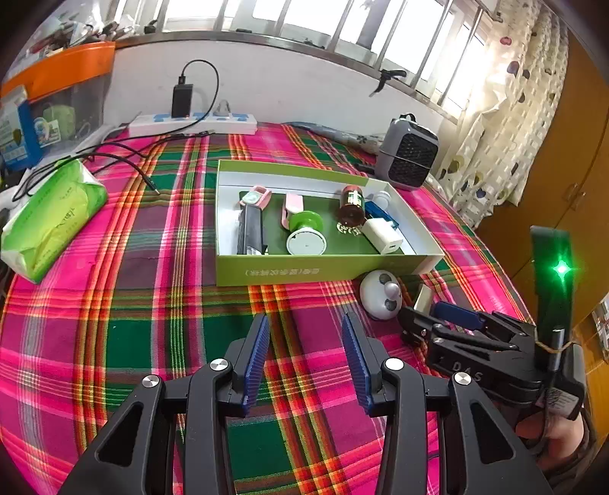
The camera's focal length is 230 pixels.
- How far is the spot at (333, 388) from me, looking through this camera?
- 14.4 cm
- How far is the spot at (407, 166) from me, looking through this camera?
- 37.3 cm
- How far is the spot at (258, 272) from me, looking through this camera?
- 16.9 cm
